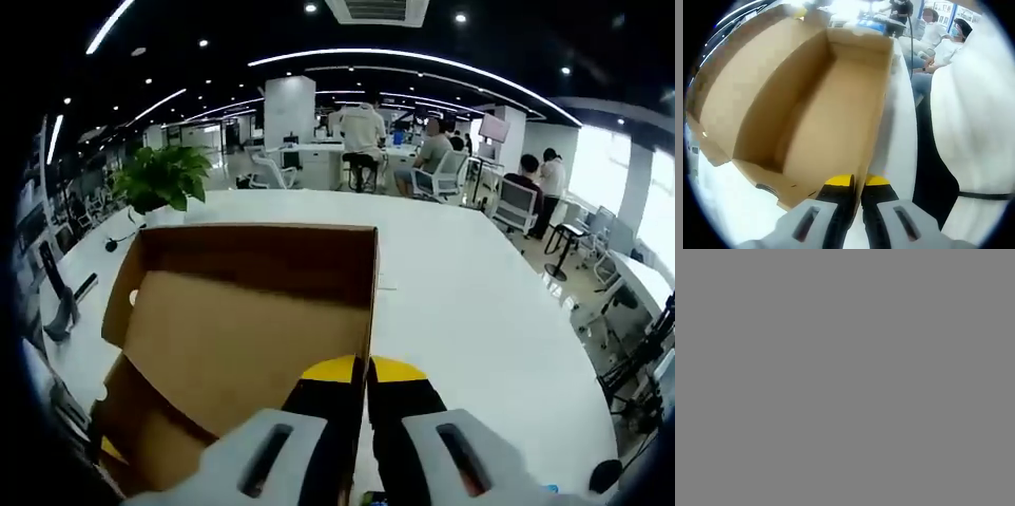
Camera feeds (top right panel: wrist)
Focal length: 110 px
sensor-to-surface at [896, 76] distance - 265mm
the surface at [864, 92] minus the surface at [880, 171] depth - 62mm
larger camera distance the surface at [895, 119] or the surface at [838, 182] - the surface at [895, 119]
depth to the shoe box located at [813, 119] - 193mm
